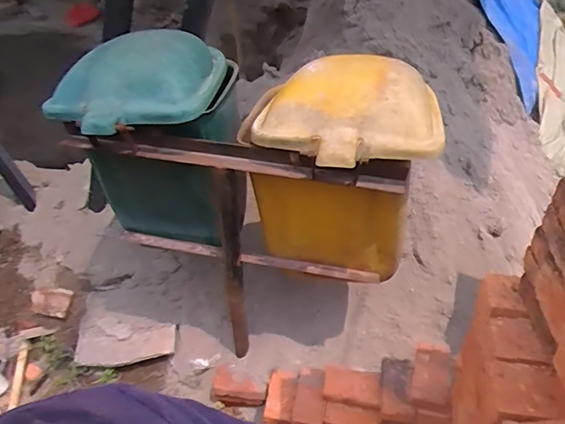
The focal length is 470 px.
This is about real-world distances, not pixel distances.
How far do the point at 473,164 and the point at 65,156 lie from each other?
1.45 meters

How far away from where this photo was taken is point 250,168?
35.97 inches

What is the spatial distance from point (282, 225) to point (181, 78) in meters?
0.38

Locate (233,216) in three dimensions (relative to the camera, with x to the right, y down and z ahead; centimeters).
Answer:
(-10.7, 1.0, 102.7)

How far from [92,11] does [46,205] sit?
130.6 centimetres

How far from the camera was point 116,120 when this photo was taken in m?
0.84

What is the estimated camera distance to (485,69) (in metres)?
2.11

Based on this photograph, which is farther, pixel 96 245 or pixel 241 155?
pixel 96 245

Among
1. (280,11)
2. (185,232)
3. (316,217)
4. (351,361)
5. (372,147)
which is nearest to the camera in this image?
(372,147)

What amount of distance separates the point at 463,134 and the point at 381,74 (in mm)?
907

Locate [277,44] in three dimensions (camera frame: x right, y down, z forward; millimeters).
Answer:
(-23, -861, 2397)

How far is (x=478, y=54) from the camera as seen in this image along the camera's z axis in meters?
2.15

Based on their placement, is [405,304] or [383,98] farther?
[405,304]

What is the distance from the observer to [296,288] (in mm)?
1331

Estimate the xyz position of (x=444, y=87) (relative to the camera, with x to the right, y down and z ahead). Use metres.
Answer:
(0.599, -0.462, 1.727)

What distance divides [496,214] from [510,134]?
0.52 meters

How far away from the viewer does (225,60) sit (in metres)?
1.01

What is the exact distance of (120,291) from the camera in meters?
1.46

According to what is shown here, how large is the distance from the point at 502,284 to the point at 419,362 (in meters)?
0.48

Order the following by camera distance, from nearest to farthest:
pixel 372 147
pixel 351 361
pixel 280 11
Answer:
pixel 372 147 → pixel 351 361 → pixel 280 11

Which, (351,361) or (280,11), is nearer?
(351,361)

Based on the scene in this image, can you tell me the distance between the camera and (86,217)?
1484 millimetres

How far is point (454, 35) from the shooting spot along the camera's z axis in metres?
2.04
